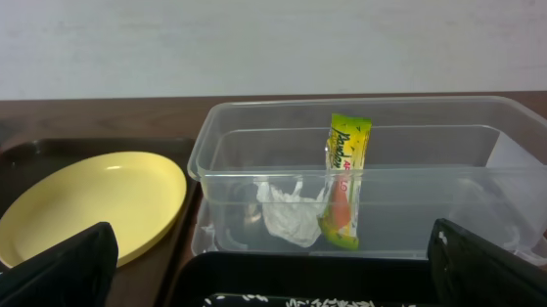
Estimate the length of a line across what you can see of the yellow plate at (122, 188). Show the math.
Actual size ≈ 18.2 cm
Opposite edges: (7, 209), (180, 208)
Size in pixels = √((180 - 7)² + (209 - 208)²) = 173 px
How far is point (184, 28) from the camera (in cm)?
56.8
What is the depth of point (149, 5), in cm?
55.2
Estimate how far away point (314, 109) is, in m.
0.342
